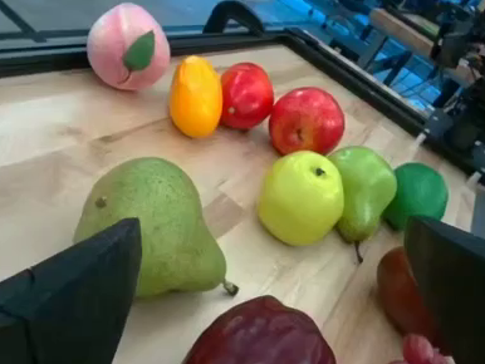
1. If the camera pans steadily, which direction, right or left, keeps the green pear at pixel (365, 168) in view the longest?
Right.
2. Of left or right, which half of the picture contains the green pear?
Right.
